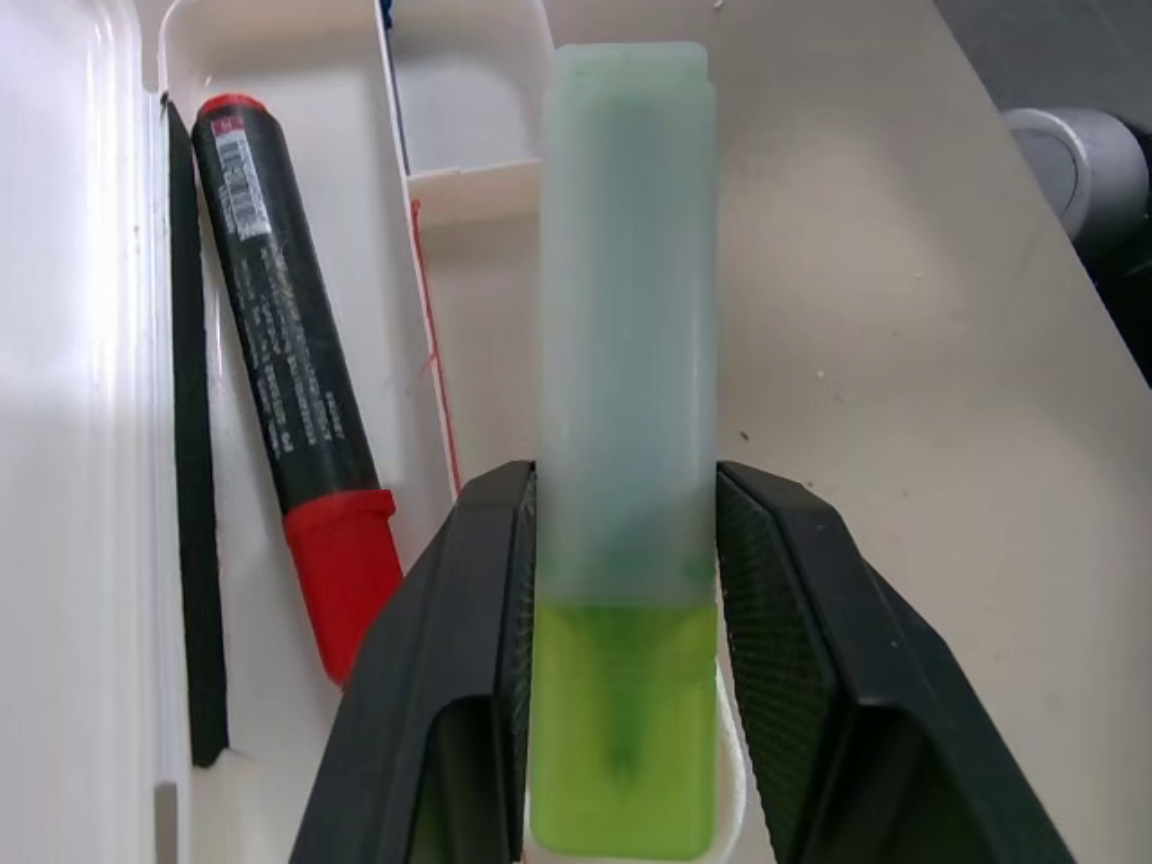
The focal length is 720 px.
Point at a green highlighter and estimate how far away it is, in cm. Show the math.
Pixel: (629, 452)
Endpoints: (543, 448), (714, 452)
Span in the image = sqrt((714 - 543)**2 + (452 - 448)**2) = 171 px
Actual span ~ 2.4 cm
Depth = focal length * actual span / span in the image = 720 * 2.4 / 171 = 10.1 cm
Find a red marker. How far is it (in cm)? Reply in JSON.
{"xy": [290, 360], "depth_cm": 12.8}
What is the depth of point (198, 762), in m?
0.111
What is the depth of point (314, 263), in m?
0.139
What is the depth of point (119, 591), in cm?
11.0
